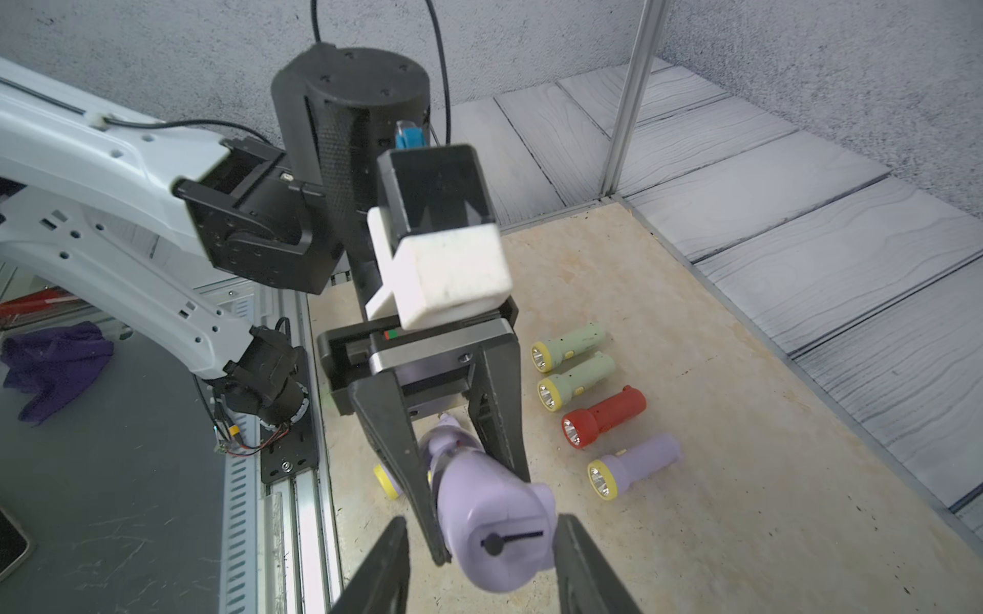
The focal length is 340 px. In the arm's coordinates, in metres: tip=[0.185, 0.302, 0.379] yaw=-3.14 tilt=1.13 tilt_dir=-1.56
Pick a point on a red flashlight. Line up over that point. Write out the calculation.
Red flashlight: at (585, 423)
Going straight down, the gripper lands at: (488, 538)
Offset right in the picture ≈ 0.127 m
Offset up in the picture ≈ 0.173 m
Picture right, in the arm's axes = (cos(yaw), sin(yaw)) = (cos(-3.14), sin(-3.14)) = (-1.000, -0.002)
Picture up, in the arm's axes = (-sin(yaw), cos(yaw)) = (0.002, -1.000)
Move = offset right × picture right + offset up × picture up = 0.127 × (-1.000, -0.002) + 0.173 × (0.002, -1.000) = (-0.127, -0.173) m
Target = tip + move = (0.185, 0.302) + (-0.127, -0.173) = (0.058, 0.129) m
Distance to move = √((-0.127)² + (-0.173)²) = 0.215 m
Lined up already (within 0.02 m)? 0.215 ≥ 0.02, so no
